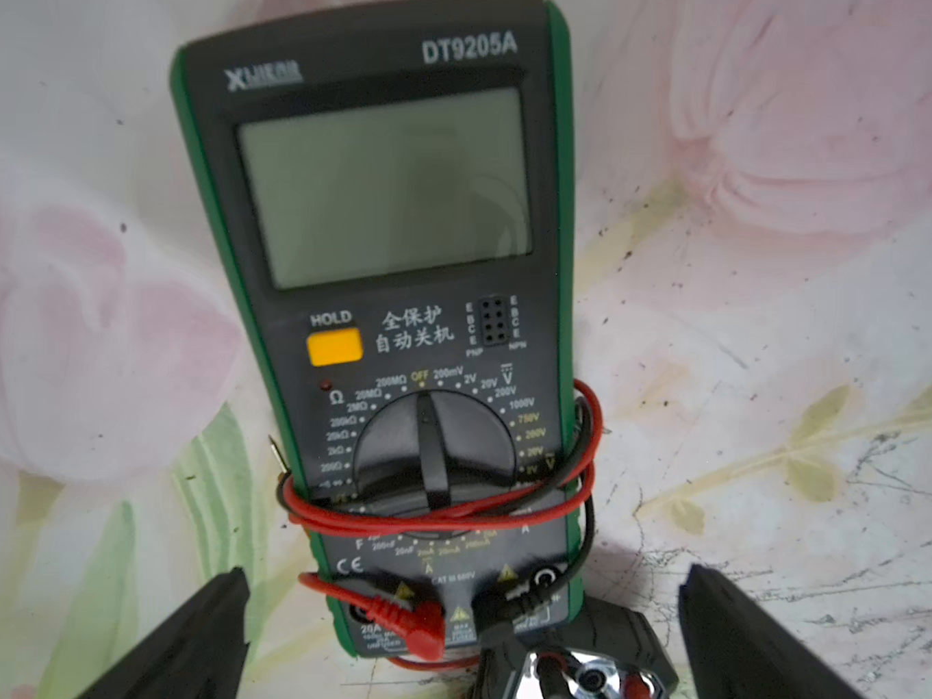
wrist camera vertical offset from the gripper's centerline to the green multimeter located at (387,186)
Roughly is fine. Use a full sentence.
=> In the end effector frame, the vertical misalignment between the approach axis and the green multimeter located at (387,186) is 7 centimetres up.
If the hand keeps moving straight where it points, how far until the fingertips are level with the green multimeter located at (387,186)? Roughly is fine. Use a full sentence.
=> Ignoring sideways offset, the green multimeter located at (387,186) is ahead of the fingertips along the tool axis by 5 centimetres.
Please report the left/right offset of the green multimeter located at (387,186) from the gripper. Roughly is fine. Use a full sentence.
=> The lateral offset of the green multimeter located at (387,186) from the gripper fingertips is 2 centimetres left.
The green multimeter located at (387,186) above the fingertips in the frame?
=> Yes.
